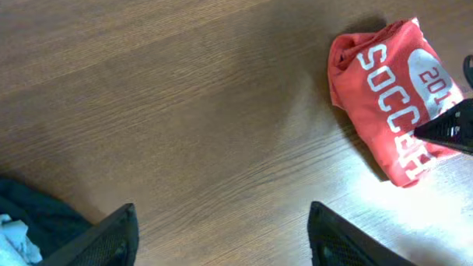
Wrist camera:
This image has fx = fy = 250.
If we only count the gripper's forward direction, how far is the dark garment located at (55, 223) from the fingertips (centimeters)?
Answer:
~16 centimeters.
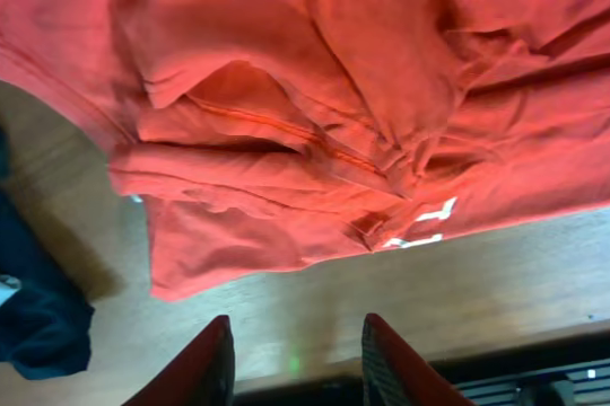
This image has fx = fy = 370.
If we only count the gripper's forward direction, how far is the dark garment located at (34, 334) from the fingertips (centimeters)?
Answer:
~14 centimeters.
